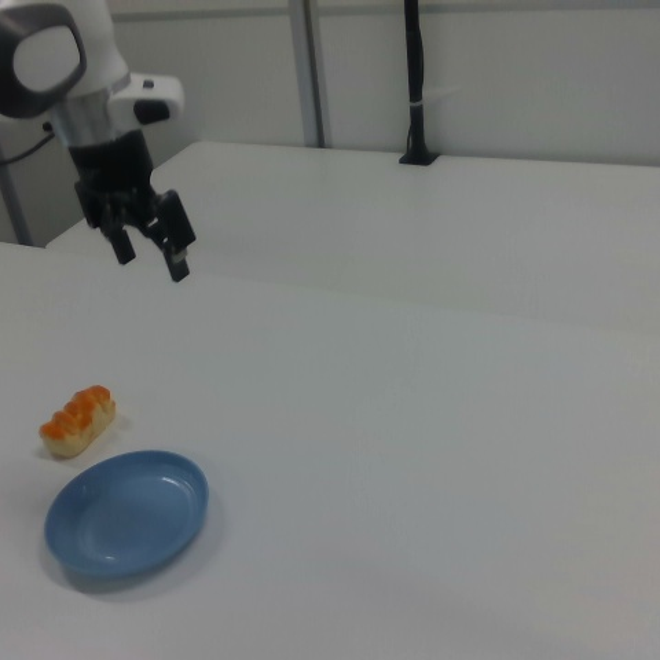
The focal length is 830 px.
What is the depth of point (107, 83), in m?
0.784
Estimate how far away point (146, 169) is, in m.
0.844
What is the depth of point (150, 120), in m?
0.801
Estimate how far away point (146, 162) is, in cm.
84.5
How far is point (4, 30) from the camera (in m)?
0.671
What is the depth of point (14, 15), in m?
0.682
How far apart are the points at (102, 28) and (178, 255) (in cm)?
23.4
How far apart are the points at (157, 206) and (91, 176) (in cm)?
7.2
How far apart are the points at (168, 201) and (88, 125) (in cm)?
10.5
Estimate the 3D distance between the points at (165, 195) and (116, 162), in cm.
5.7
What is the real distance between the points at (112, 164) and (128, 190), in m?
0.037
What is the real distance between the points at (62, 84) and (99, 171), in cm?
11.7
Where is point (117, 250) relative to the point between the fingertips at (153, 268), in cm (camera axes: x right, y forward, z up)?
-4.2, 1.0, 2.1
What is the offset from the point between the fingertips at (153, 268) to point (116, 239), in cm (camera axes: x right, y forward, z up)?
-4.3, 0.5, 3.3
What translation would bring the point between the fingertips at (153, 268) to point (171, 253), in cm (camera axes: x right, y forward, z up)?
2.8, -5.7, 1.2
